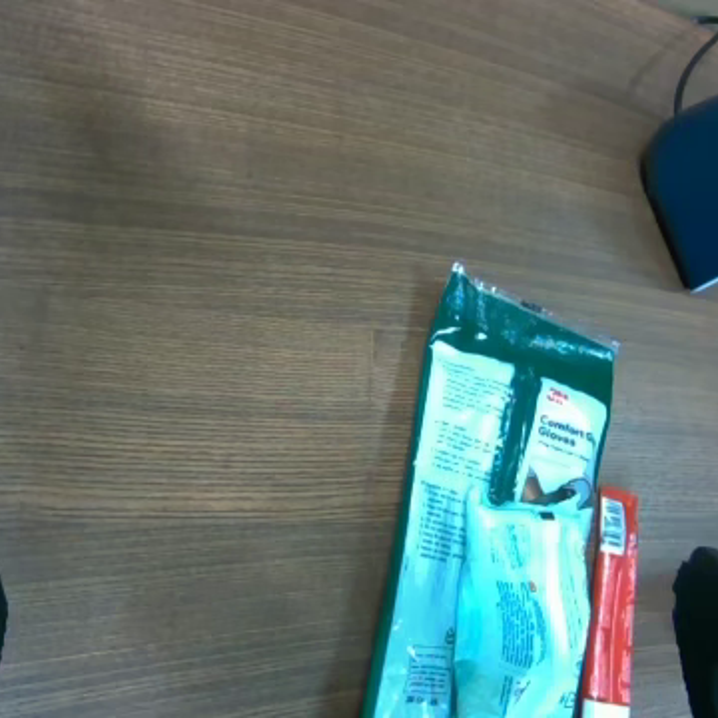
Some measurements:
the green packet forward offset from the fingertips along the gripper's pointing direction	10 inches
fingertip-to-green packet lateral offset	Right: 4 inches
